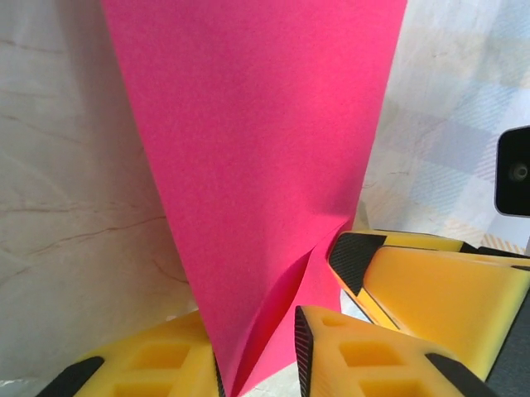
* **fingertip distance (the paper @ 257,140):** 52 mm
